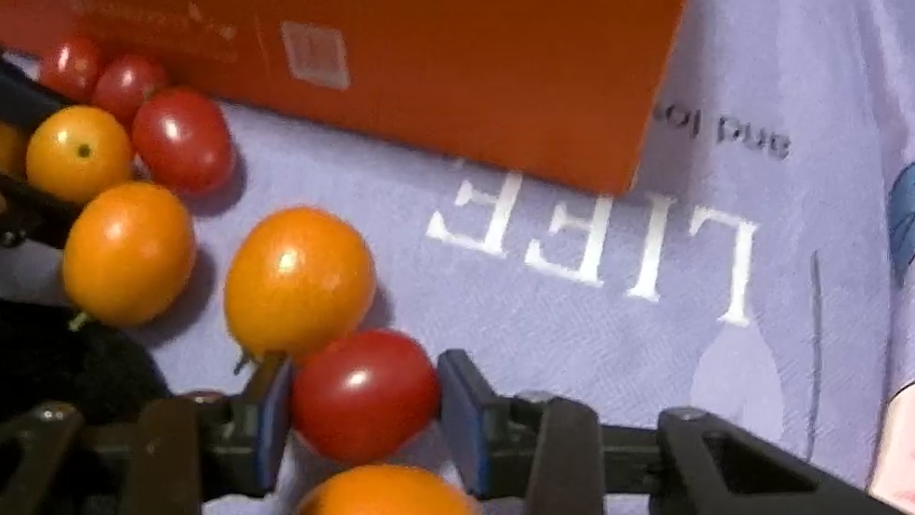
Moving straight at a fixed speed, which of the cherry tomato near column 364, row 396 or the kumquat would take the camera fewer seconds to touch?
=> The cherry tomato.
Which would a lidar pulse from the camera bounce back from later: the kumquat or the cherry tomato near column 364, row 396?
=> The kumquat.
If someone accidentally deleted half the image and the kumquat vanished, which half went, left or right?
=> Left.
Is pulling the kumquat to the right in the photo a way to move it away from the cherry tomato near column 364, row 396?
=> No.
